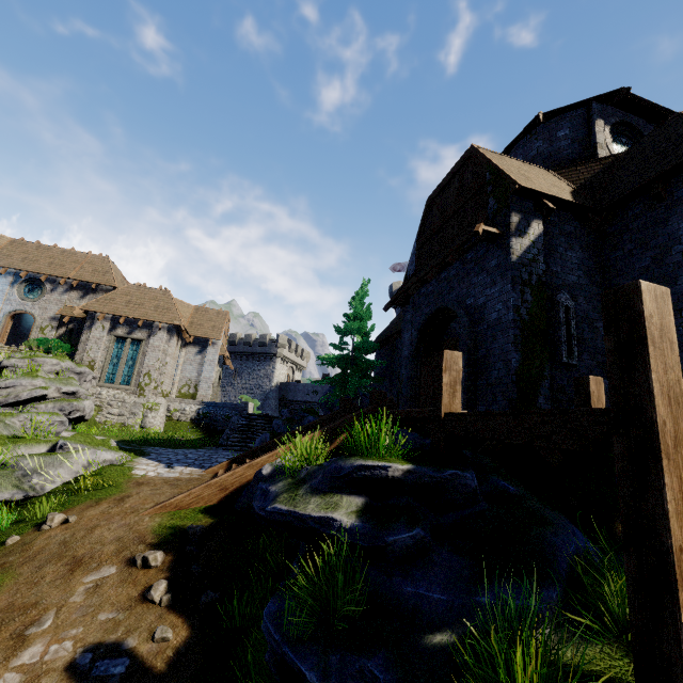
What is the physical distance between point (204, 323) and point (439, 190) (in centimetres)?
2346

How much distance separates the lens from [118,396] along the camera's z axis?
2381 cm

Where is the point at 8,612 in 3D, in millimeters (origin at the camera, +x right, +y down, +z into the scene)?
(-4494, 3645, 4602)

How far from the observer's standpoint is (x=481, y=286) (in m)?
9.46

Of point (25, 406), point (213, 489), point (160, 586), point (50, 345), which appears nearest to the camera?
point (160, 586)

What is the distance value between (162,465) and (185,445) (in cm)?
747

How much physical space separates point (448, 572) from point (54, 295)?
33.8 metres

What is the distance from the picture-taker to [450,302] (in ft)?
34.2

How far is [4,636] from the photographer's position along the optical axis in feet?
14.0

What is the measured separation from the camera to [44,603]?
4.73 meters

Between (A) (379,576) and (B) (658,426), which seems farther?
(A) (379,576)

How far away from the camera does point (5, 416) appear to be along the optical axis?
10734 millimetres

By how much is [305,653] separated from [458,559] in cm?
177

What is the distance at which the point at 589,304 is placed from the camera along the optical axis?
901 cm

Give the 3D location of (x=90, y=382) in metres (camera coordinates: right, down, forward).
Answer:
(-17.03, 2.78, 23.14)

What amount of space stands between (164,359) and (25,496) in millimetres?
18601

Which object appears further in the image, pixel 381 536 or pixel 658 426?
pixel 381 536

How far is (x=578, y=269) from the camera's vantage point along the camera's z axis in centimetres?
919

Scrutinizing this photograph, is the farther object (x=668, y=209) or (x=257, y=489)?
(x=668, y=209)

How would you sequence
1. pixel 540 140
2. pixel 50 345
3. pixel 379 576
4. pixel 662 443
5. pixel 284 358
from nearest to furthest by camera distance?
pixel 662 443 → pixel 379 576 → pixel 540 140 → pixel 50 345 → pixel 284 358

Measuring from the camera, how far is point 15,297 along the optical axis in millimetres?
26250

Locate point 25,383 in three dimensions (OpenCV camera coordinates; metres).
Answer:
(-15.71, 2.09, 16.95)

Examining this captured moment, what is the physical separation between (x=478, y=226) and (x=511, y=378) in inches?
149
